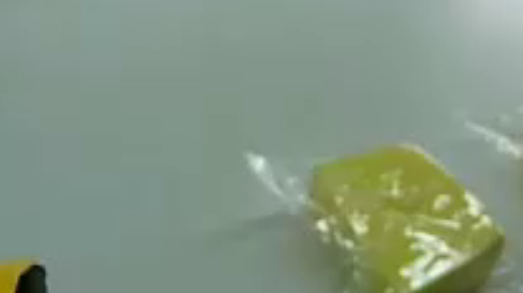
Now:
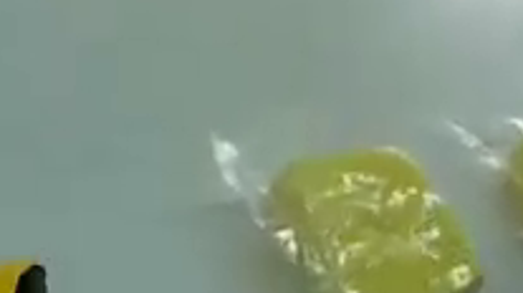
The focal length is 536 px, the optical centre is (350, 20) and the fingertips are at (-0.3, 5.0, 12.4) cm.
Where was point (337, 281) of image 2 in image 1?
[366, 256]
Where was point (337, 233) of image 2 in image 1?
[364, 217]
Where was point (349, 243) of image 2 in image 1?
[375, 225]
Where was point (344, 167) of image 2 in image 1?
[365, 165]
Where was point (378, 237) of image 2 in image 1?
[400, 217]
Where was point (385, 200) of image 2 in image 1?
[404, 187]
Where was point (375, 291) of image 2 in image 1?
[396, 260]
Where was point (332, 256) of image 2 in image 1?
[360, 236]
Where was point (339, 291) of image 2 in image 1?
[369, 265]
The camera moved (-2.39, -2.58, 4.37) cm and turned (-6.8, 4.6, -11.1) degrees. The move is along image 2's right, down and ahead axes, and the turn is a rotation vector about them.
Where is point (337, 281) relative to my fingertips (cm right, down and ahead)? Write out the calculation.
Match in image 1: (366, 256)
Lens distortion: large, but it has little effect on this depth
Corrected for the turn = (366, 256) rotated by (6.8, -4.6, 11.1) degrees = (285, 179)
Disparity in y = 179 - 281 = -102 px
Pixels from centre = 179 - 20 = 159 px
Depth = (focal length × move down - pixels from centre × move ahead) / disparity = (536 × (-2.58) - 159 × 4.37) / (-102) = (-1382.88 - 694.83) / (-102) = -2077.71 / (-102) = 20.4 cm
Right of the camera ≈ -0.6 cm
Down from the camera ≈ 10.8 cm
Offset = (right, down, depth) - fingertips = (-0.6, 10.8, 20.4) - (-0.3, 5.0, 12.4) = (-0.3, 5.8, 8.0) cm
Between the fingers? no
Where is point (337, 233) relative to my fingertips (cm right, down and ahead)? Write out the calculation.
Match in image 1: (364, 217)
Lens distortion: large, but it has little effect on this depth
Corrected for the turn = (364, 217) rotated by (6.8, -4.6, 11.1) degrees = (290, 143)
Disparity in y = 143 - 233 = -90 px
Pixels from centre = 143 - 20 = 123 px
Depth = (focal length × move down - pixels from centre × move ahead) / disparity = (536 × (-2.58) - 123 × 4.37) / (-90) = (-1382.88 - 537.51) / (-90) = -1920.39 / (-90) = 21.3 cm
Right of the camera ≈ -0.6 cm
Down from the camera ≈ 9.0 cm
Offset = (right, down, depth) - fingertips = (-0.6, 9.0, 21.3) - (-0.3, 5.0, 12.4) = (-0.3, 4.0, 8.9) cm
Between the fingers? no
